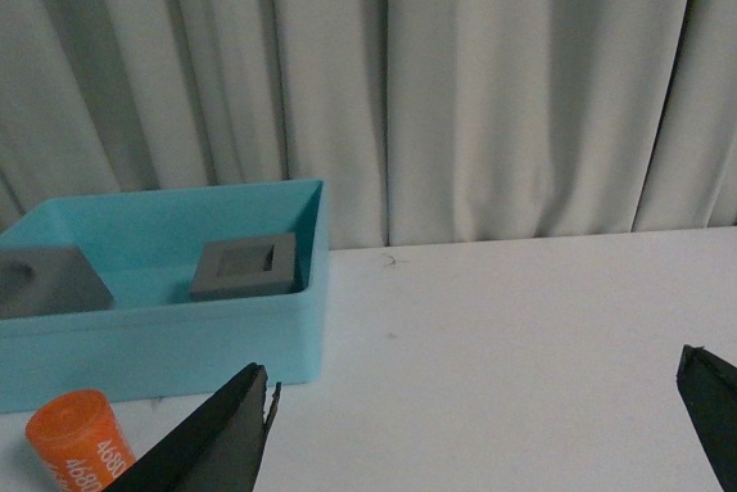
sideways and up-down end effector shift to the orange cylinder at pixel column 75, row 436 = Left: 0.217 meters, down: 0.187 meters
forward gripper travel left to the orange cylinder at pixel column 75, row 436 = 0.139 meters
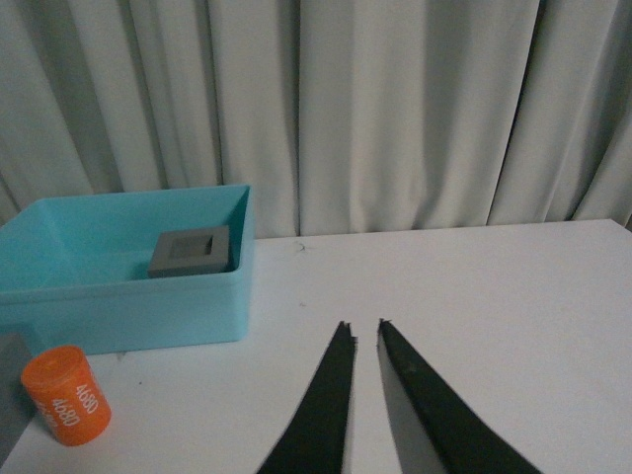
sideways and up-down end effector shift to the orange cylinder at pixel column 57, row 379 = Left: 0.219 meters, down: 0.186 meters
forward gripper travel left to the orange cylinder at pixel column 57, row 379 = 0.141 meters
